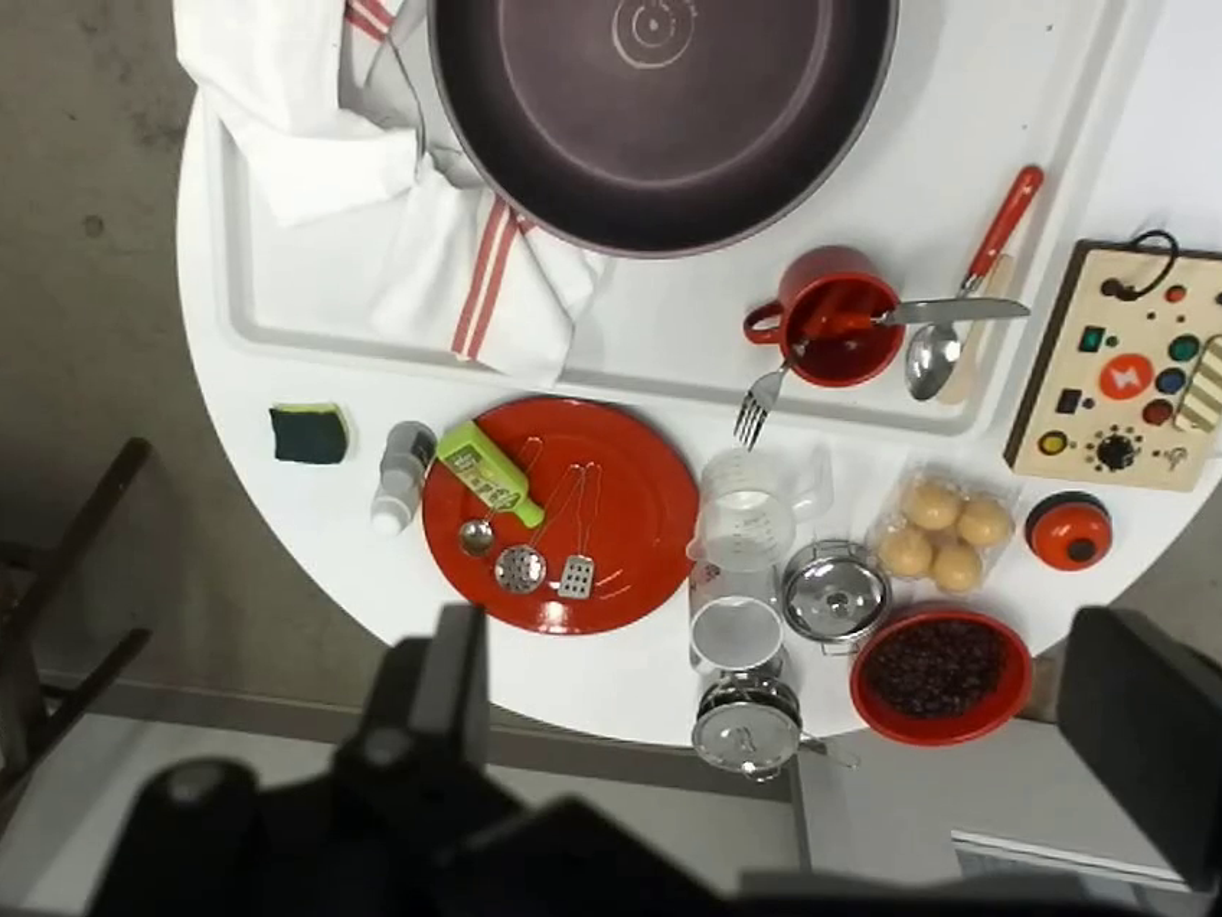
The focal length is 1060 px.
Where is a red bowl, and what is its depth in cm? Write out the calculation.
Pixel: (940, 623)
Opposite edges: (850, 675), (1032, 675)
Apparent span = 1032 - 850 = 182 px
Real span ≈ 15.9 cm
Distance = focal length * real span / apparent span = 1060 * 15.9 / 182 = 92.6 cm
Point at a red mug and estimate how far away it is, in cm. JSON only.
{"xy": [837, 289], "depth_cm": 78.1}
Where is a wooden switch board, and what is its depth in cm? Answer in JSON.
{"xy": [1149, 361], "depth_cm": 81.9}
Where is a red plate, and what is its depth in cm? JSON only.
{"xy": [616, 578], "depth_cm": 98.2}
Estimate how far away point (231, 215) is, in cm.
84.7
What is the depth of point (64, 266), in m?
1.70
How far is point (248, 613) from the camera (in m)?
2.05
